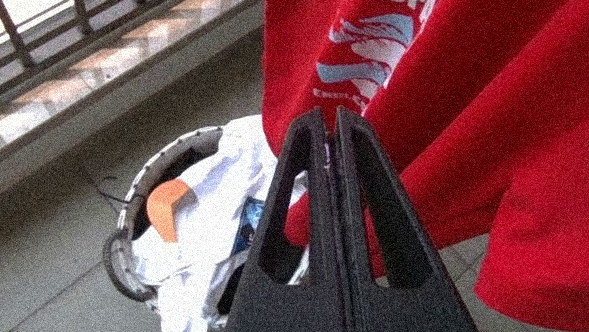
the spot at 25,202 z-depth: 129.6 centimetres.
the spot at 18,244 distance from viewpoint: 125.3 centimetres.
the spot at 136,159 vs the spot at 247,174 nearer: The spot at 247,174.
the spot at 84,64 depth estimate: 116.4 centimetres.
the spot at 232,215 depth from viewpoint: 102.7 centimetres.
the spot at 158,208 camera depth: 103.7 centimetres.
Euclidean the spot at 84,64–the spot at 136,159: 28.3 centimetres.
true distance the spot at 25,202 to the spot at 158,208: 47.0 centimetres.
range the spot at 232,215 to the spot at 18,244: 58.3 centimetres.
